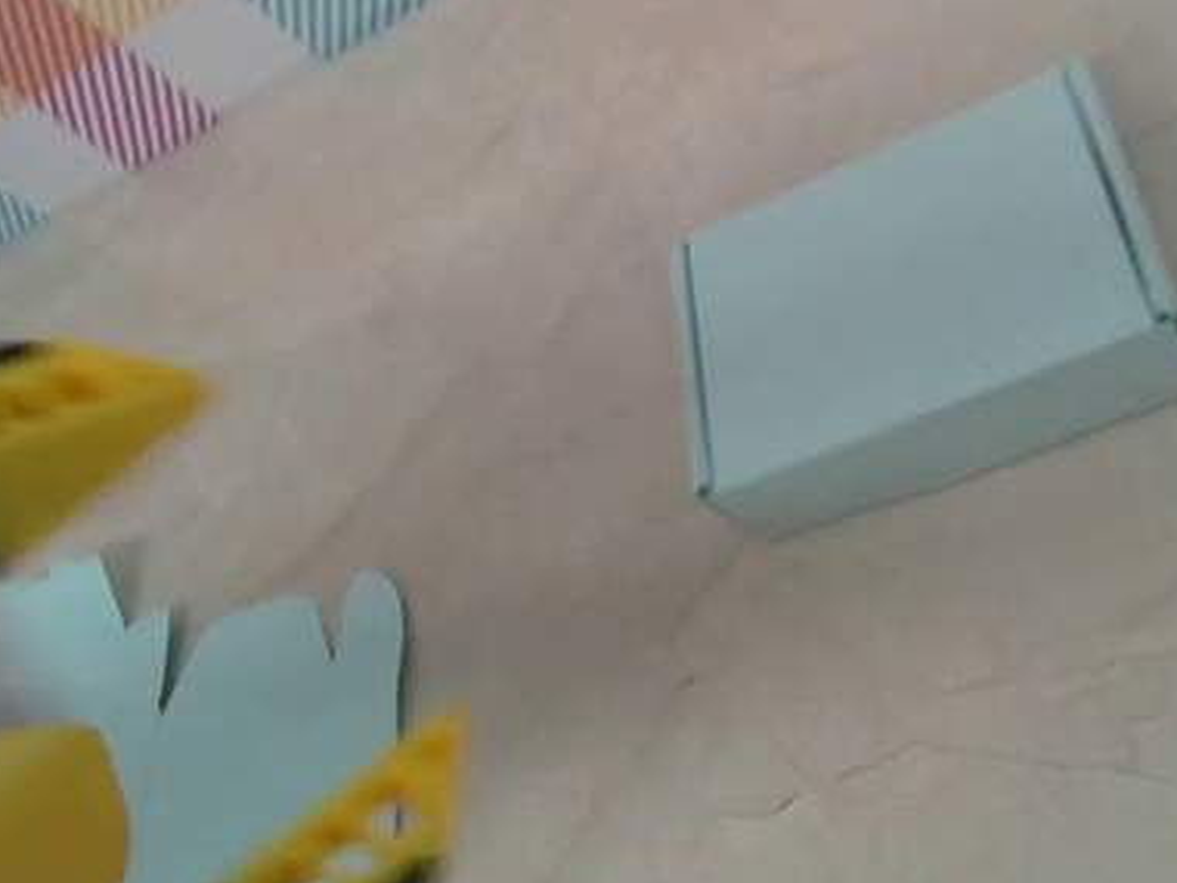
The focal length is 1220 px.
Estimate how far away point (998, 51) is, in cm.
45.7
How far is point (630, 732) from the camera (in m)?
0.405
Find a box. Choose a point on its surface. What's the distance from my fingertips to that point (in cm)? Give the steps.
Where the fingertips would meet: pixel (723, 782), depth ≈ 9.3 cm
Box: pixel (949, 305), depth ≈ 36.6 cm
Ahead = object depth − fingertip depth = 36.6 − 9.3 = 27.3 cm
Right of the fingertips ≈ 7.2 cm
Down from the fingertips ≈ -4.1 cm
Total distance = √(ahead² + right² + down²) = √(27.3² + 7.2² + (-4.1)²) = 28.5 cm
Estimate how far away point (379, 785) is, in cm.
23.1
